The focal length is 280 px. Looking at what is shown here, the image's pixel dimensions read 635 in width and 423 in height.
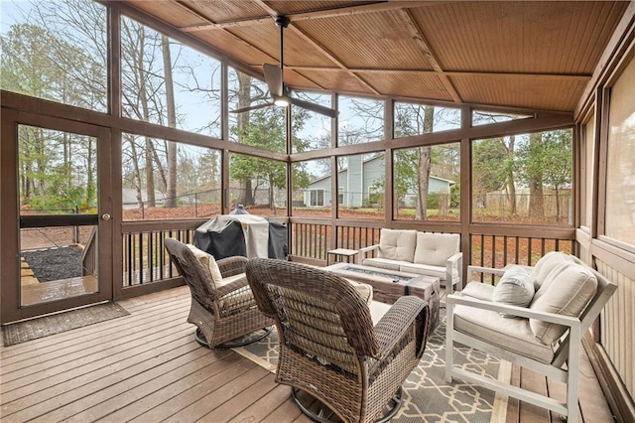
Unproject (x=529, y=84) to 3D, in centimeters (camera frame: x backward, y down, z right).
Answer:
(-317, -143, 240)

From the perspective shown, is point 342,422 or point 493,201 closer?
point 342,422

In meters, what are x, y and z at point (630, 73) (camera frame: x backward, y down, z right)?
(-1.94, -0.95, 2.17)

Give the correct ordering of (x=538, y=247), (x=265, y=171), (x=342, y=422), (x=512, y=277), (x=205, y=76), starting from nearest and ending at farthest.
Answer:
(x=342, y=422), (x=512, y=277), (x=538, y=247), (x=205, y=76), (x=265, y=171)

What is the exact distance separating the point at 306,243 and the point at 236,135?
271cm

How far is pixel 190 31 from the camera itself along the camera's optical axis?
4441 mm

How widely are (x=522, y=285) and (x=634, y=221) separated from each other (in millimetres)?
774

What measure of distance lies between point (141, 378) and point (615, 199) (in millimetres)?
3940

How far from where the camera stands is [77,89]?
3.56 meters

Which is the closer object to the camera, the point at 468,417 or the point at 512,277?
the point at 468,417

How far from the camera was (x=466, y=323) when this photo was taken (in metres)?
2.15

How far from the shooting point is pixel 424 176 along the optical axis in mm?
4875

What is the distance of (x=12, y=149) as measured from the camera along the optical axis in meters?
3.10

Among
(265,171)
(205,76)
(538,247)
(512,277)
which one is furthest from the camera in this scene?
(265,171)

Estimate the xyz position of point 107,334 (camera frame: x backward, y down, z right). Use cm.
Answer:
(-290, 127, -217)

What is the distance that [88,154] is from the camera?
3.66 meters

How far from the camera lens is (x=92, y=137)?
3.67m

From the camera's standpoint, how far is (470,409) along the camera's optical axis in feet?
6.06

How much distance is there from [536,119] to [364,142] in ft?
8.56

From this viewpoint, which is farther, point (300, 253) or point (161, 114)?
point (300, 253)

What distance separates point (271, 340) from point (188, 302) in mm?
1737

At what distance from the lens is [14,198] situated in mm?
3096

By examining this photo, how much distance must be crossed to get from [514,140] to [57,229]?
6220 millimetres
